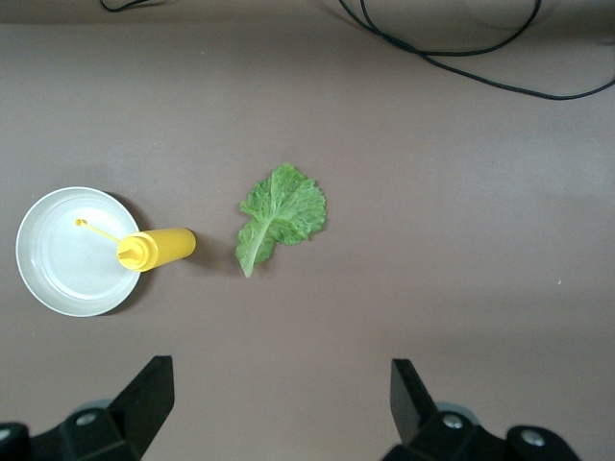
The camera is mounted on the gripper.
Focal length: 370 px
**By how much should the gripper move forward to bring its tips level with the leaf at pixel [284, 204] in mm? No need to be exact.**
400 mm.

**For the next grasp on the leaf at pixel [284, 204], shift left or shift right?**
Left, judging by the image.

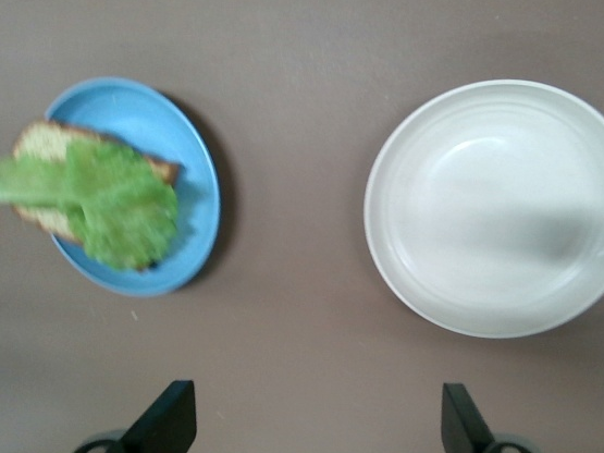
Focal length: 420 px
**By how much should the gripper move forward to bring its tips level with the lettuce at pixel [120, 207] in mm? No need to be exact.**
214 mm.

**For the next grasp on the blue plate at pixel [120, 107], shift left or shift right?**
Left, judging by the image.

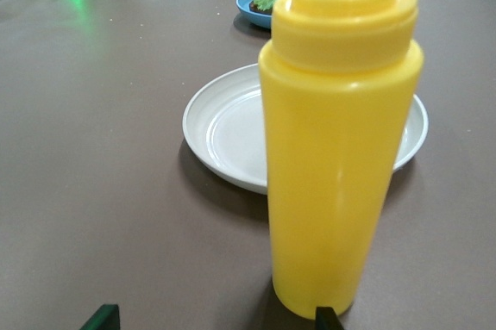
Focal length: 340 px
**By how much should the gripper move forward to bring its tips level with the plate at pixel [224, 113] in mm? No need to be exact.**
167 mm.

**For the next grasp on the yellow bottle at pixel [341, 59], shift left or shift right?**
Right, judging by the image.

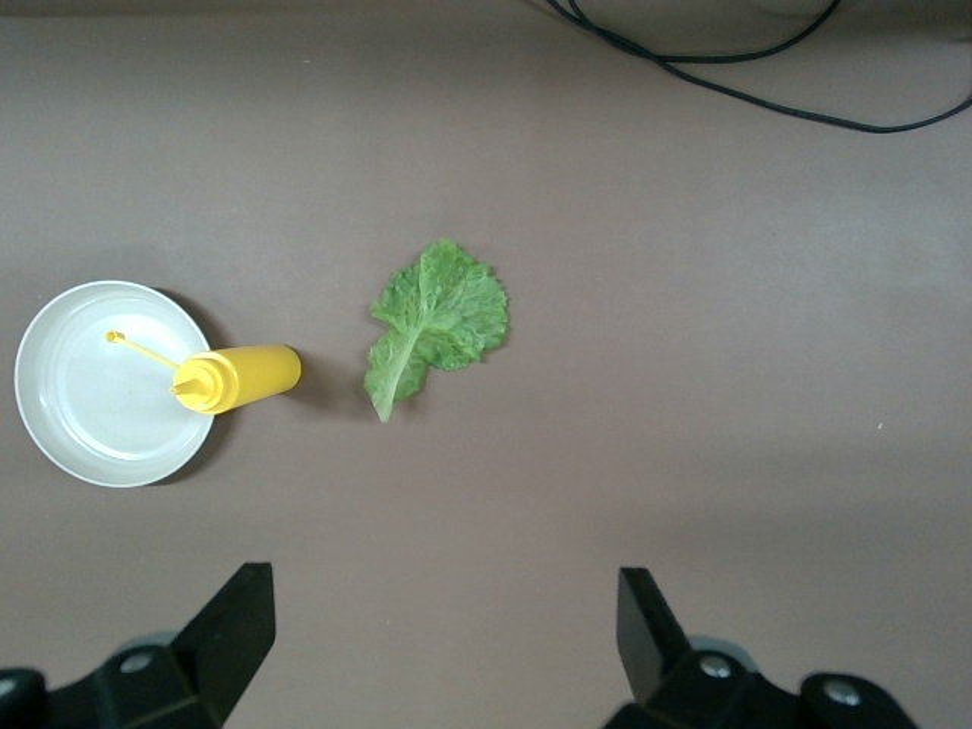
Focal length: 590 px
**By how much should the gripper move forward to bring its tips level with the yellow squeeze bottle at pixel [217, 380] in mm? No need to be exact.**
270 mm.

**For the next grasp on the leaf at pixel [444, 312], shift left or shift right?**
Left, judging by the image.

